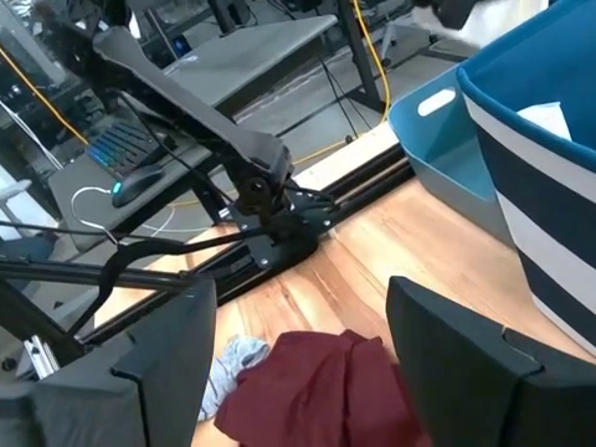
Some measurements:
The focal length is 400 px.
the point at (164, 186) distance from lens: 32.1 inches
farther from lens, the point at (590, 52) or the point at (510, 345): the point at (590, 52)
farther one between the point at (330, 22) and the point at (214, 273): the point at (330, 22)
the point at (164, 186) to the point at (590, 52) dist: 27.9 inches
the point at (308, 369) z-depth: 15.7 inches
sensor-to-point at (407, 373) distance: 3.8 inches
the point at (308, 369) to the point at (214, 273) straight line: 9.6 inches
